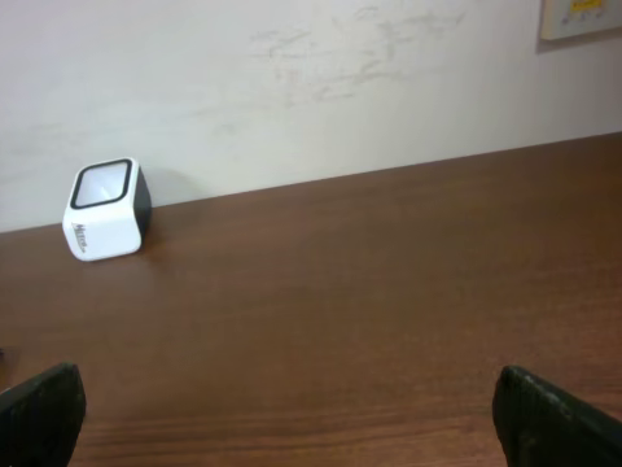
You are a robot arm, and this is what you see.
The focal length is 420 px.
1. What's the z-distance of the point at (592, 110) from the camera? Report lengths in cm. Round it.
The point at (592, 110) sits about 61 cm away.
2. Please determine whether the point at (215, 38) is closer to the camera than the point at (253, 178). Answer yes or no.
yes
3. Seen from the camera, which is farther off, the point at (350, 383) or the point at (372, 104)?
The farther one is the point at (372, 104).
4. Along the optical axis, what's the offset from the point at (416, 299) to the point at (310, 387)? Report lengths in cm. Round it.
That's about -7 cm.
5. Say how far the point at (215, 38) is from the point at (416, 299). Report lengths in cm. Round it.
I get 41 cm.
